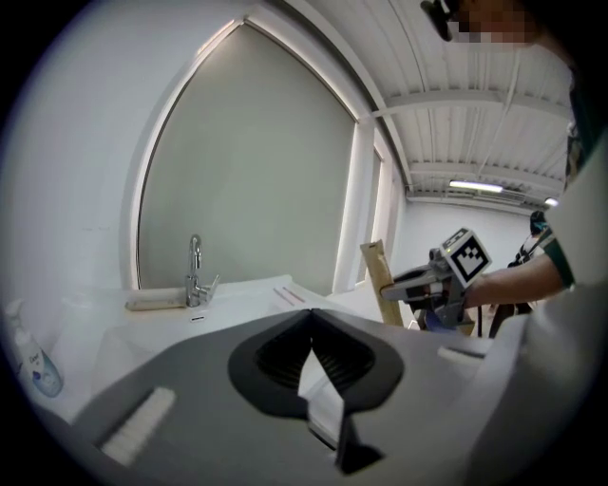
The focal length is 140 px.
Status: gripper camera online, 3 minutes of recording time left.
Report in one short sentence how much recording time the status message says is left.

There are 3 minutes of recording time left.

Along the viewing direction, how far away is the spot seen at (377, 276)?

Depth: 24.1 cm.

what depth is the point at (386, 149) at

It's about 173.9 cm away.

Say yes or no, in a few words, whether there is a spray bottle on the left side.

Yes, there is one.

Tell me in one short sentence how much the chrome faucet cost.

The photo can't show what the faucet cost.

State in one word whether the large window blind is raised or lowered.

Lowered

